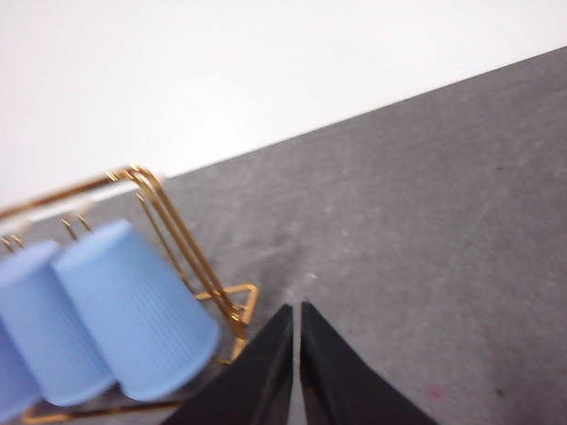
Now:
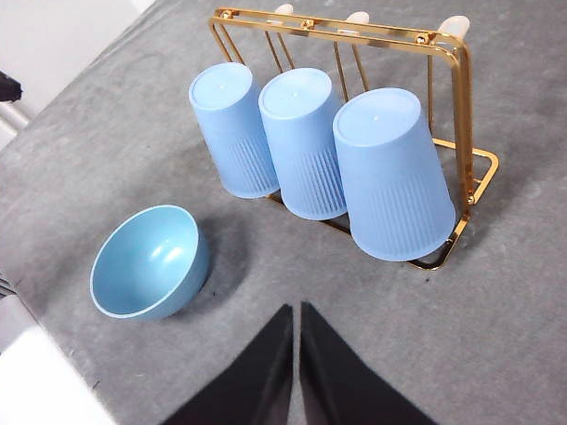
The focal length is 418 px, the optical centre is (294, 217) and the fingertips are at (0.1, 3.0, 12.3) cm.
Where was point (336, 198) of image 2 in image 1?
[99, 363]
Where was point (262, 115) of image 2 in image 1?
out of view
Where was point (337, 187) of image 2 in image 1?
[93, 350]
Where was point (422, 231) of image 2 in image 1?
[187, 341]
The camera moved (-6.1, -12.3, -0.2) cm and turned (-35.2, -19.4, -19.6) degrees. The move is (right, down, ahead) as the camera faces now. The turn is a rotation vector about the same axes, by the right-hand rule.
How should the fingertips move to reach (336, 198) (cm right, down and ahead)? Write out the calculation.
Match in image 1: (99, 363)
Lens distortion: small
Corrected for the turn = (99, 363) rotated by (35.2, 19.4, 19.6) degrees = (262, 53)
Shift in y = 53 - 198 = -145 px
Pixels from centre = 53 - 217 = -164 px
Depth = (focal length · move down - pixels from centre · move ahead) / shift = (418 · (-12.3) - (-164) · (-0.2)) / (-145) = (-5141.4 - 32.8) / (-145) = -5174.2 / (-145) = 35.7 cm
Right of the camera = (x - centre x) · depth / focal length = (336 - 294) · 35.7 / 418 = 3.6 cm
Down from the camera = (y - centre y) · depth / focal length = (198 - 217) · 35.7 / 418 = -1.6 cm
Offset = (right, down, depth) - fingertips = (3.6, -1.6, 35.7) - (0.1, 3.0, 12.3) = (3.5, -4.6, 23.4) cm
Is that point where the fingertips would close? no
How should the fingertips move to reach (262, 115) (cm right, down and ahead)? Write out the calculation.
Match in image 1: out of view, so can't triangulate
Depth ≈ 31.1 cm
Right of the camera = (x - centre x) · depth / focal length = (262 - 294) · 31.1 / 418 = -2.4 cm
Down from the camera = (y - centre y) · depth / focal length = (115 - 217) · 31.1 / 418 = -7.6 cm
Offset = (right, down, depth) - fingertips = (-2.4, -7.6, 31.1) - (0.1, 3.0, 12.3) = (-2.5, -10.6, 18.8) cm
Is that point where the fingertips would close? no
